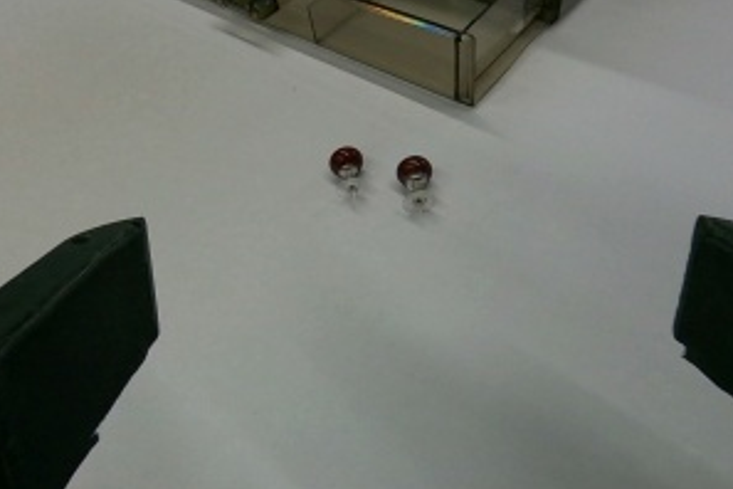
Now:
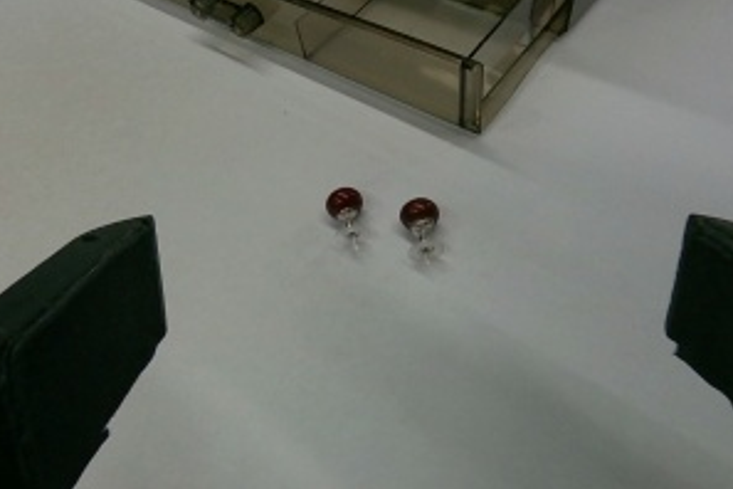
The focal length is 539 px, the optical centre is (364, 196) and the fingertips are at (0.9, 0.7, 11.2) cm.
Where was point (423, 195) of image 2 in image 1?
[418, 153]
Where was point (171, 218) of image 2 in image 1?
[186, 180]
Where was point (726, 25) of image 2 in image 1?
[711, 18]
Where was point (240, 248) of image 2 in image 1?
[248, 201]
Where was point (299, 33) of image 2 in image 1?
[311, 19]
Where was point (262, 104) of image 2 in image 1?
[275, 82]
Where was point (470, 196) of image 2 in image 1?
[462, 159]
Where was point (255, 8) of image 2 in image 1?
out of view
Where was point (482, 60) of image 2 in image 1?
[475, 36]
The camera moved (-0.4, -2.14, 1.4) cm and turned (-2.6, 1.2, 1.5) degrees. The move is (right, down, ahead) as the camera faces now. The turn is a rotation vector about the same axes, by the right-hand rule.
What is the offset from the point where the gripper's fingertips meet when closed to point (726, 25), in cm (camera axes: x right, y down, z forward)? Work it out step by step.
Same point in image 1: (711, 18)
Lens distortion: small
Corrected for the turn = (711, 18) rotated by (2.6, -1.2, -1.5) degrees = (696, -16)
Shift in y = -16 - 25 = -41 px
Pixels from centre = -16 - 196 = -212 px
Depth = (focal length * move down - pixels from centre * move ahead) / shift = (539 * (-2.14) - (-212) * 1.4) / (-41) = (-1153.46 - (-296.8)) / (-41) = -856.66 / (-41) = 20.9 cm
Right of the camera ~ 14.3 cm
Down from the camera ~ -6.7 cm
Offset = (right, down, depth) - fingertips = (14.3, -6.7, 20.9) - (0.9, 0.7, 11.2) = (13.4, -7.4, 9.7) cm
Between the fingers? no
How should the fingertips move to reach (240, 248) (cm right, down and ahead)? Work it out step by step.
Same point in image 1: (248, 201)
Lens distortion: small
Corrected for the turn = (248, 201) rotated by (2.6, -1.2, -1.5) degrees = (236, 180)
Shift in y = 180 - 248 = -68 px
Pixels from centre = 180 - 196 = -16 px
Depth = (focal length * move down - pixels from centre * move ahead) / shift = (539 * (-2.14) - (-16) * 1.4) / (-68) = (-1153.46 - (-22.4)) / (-68) = -1131.06 / (-68) = 16.6 cm
Right of the camera = (x - centre x) * depth / focal length = (240 - 364) * 16.6 / 539 = -3.8 cm
Down from the camera = (y - centre y) * depth / focal length = (248 - 196) * 16.6 / 539 = 1.6 cm
Offset = (right, down, depth) - fingertips = (-3.8, 1.6, 16.6) - (0.9, 0.7, 11.2) = (-4.7, 0.9, 5.4) cm
Between the fingers? no
